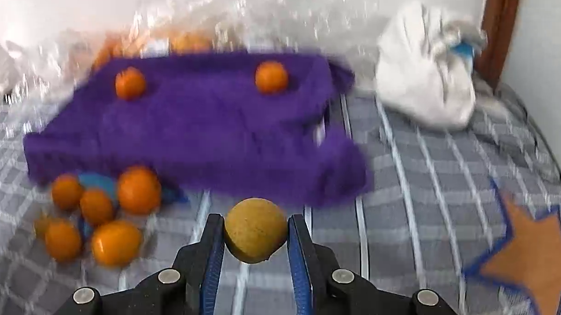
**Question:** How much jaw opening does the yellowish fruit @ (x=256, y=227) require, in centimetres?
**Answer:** 2.8 centimetres

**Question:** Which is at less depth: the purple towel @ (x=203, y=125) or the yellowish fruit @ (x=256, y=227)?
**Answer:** the yellowish fruit

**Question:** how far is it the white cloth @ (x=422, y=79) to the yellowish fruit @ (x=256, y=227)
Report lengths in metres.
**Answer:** 0.251 metres

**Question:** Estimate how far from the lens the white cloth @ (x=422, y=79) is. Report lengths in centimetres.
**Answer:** 25.6 centimetres

